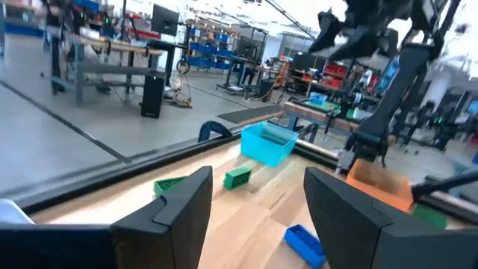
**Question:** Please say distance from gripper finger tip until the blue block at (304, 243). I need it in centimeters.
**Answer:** Around 29.1 centimetres to the blue block at (304, 243).

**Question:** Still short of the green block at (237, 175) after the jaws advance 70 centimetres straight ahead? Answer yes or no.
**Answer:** no

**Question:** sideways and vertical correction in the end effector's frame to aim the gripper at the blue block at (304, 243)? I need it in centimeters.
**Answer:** The in-plane displacement from the gripper axis to the blue block at (304, 243) amounts to 8.2 centimetres to the right and 21.1 centimetres down.

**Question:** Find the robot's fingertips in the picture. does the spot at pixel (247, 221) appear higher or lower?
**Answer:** In the picture, the spot at pixel (247, 221) appears lower than the robot's fingertips.

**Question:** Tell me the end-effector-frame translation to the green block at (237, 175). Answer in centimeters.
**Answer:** Move 1.7 centimetres to the left, 19.0 centimetres down and 34.4 centimetres forward.

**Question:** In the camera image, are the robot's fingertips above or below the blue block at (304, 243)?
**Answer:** The robot's fingertips appear above the blue block at (304, 243) in the camera image.

